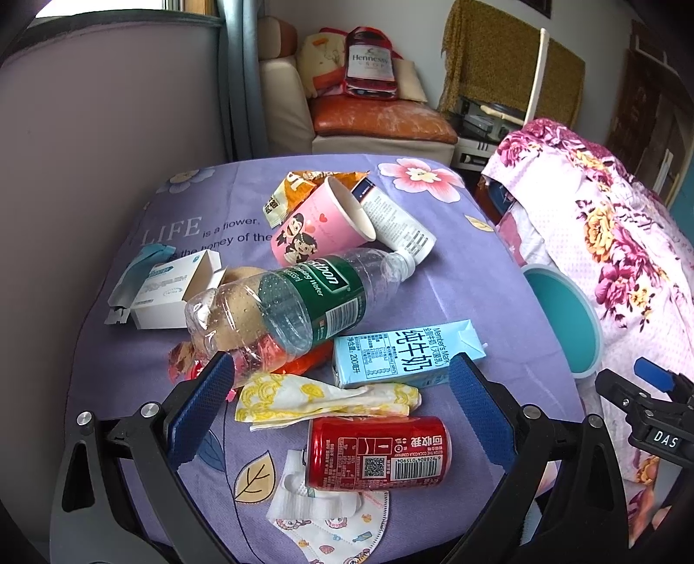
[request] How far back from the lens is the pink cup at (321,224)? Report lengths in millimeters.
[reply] 226 millimetres, roughly.
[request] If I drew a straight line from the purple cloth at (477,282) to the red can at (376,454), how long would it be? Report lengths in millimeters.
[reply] 240 millimetres
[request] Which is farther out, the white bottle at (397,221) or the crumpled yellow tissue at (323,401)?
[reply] The white bottle, it's more distant.
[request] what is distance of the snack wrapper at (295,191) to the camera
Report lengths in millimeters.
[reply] Roughly 260 millimetres from the viewpoint.
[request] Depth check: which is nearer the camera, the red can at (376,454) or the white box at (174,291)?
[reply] Should be the red can.
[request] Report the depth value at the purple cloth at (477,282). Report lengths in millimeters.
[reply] Approximately 297 millimetres.
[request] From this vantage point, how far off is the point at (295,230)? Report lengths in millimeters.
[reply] Approximately 240 millimetres.
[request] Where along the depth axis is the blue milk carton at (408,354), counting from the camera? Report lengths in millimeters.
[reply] Somewhere near 186 millimetres.
